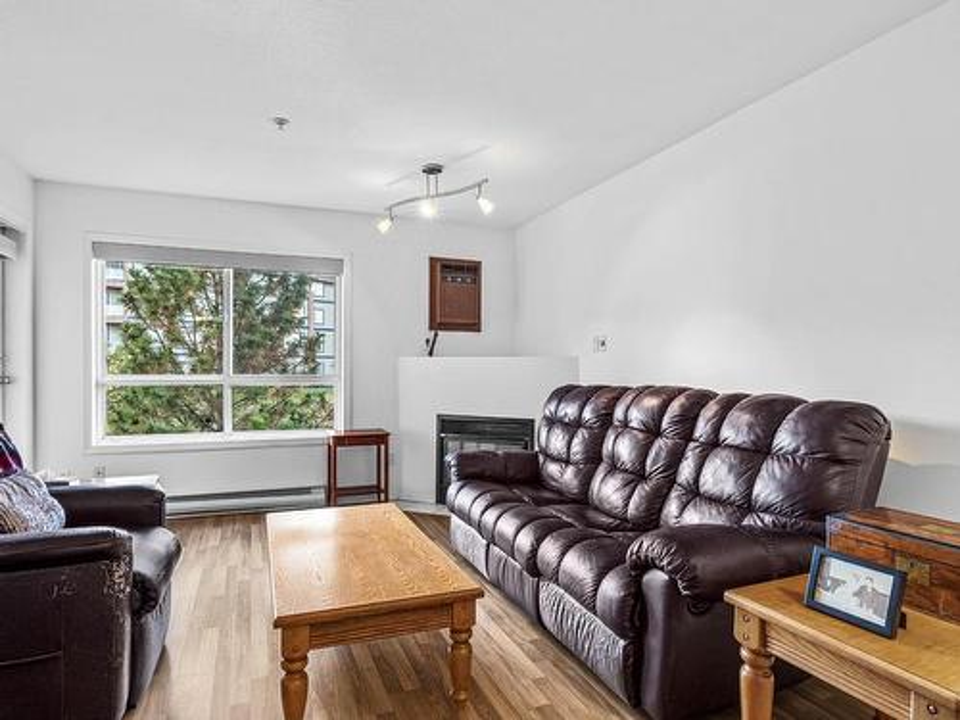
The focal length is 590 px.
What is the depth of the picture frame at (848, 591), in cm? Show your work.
Edges: (808, 577), (902, 607)
Physical size: about 24.1 cm
Size in the image = sqrt((902 - 808)^2 + (607 - 577)^2) = 99 px
Depth = focal length * physical size / size in the image = 590 * 24.1 / 99 = 143.6 cm
